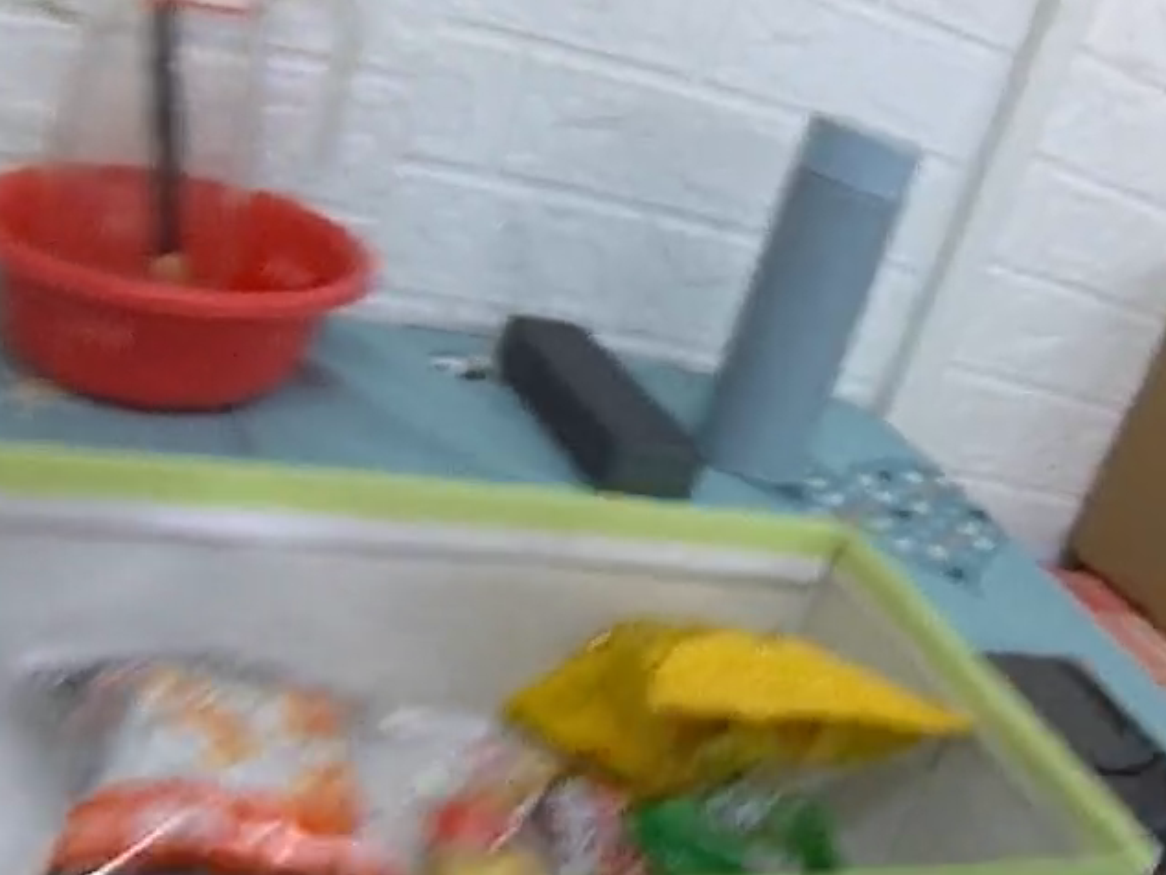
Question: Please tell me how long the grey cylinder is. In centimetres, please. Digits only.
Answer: 18.0

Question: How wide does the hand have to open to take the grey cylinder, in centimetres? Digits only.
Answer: 5.4

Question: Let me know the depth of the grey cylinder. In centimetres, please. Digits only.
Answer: 61.9

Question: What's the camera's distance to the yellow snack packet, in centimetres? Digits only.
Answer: 34.2

